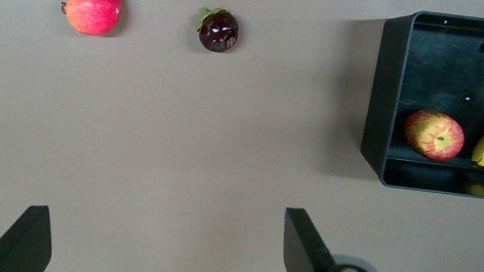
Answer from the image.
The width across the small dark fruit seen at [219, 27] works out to 6.0cm.
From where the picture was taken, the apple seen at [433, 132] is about 56.9cm away.
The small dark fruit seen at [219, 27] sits 57.2cm from the camera.
